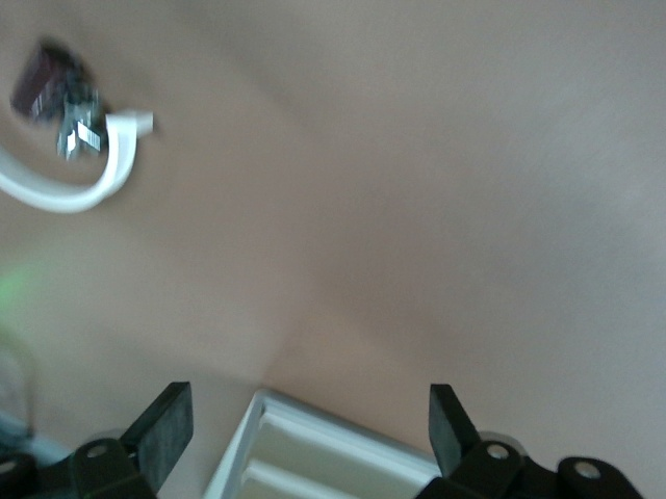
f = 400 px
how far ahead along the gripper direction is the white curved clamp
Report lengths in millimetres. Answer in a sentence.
The fingertips would come level with the white curved clamp after a forward move of 213 mm.
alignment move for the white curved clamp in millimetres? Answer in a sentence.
In its own frame, the gripper should go toward the white curved clamp by 254 mm left and 98 mm up.
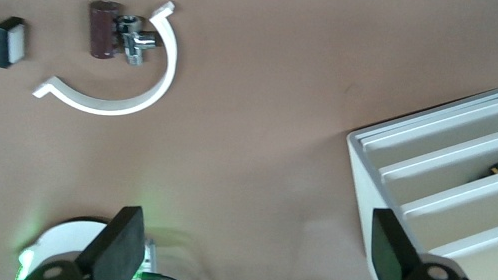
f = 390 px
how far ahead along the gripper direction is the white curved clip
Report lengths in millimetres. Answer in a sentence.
The fingertips would come level with the white curved clip after a forward move of 310 mm.
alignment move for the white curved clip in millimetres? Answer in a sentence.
In its own frame, the gripper should go toward the white curved clip by 246 mm left and 17 mm up.
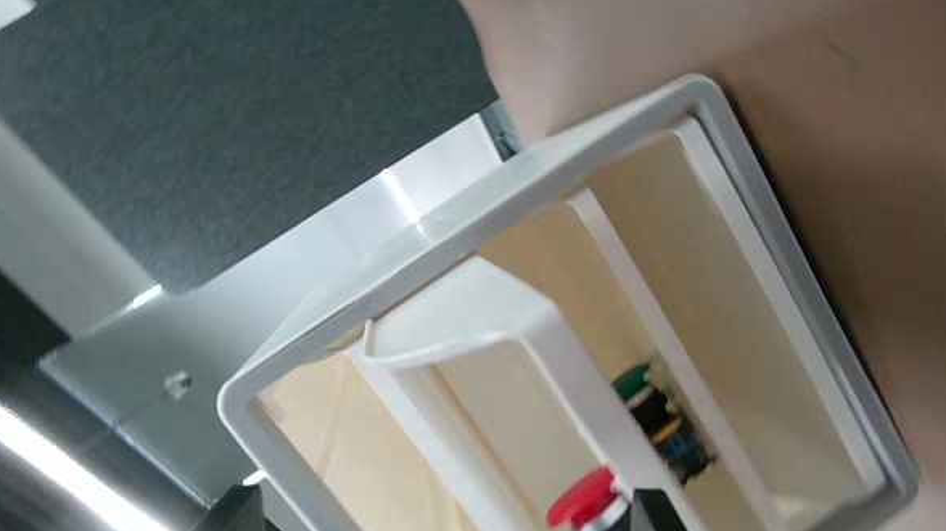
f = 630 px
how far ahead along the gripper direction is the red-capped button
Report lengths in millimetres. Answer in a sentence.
The fingertips would come level with the red-capped button after a forward move of 130 mm.
